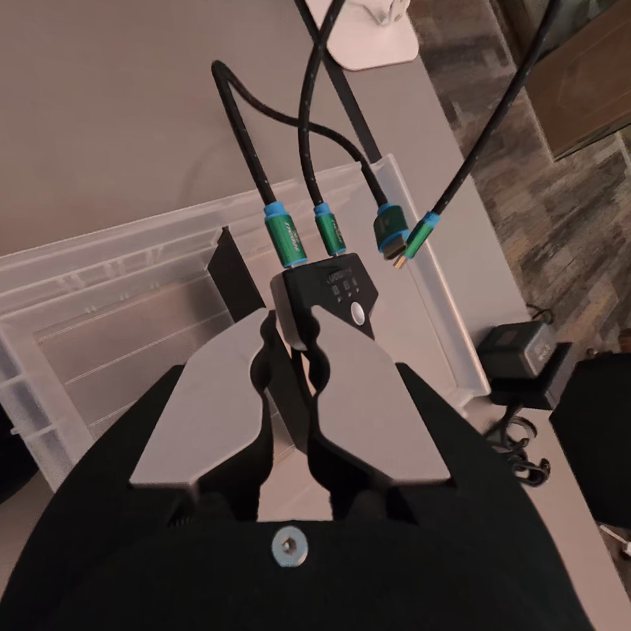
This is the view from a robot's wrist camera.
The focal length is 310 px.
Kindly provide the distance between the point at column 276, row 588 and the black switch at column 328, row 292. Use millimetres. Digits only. 138
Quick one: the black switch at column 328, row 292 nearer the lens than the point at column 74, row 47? yep
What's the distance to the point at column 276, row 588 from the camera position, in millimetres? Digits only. 43
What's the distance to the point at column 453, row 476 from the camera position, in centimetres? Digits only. 7
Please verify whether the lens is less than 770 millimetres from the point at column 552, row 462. yep
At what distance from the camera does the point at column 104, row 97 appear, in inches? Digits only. 10
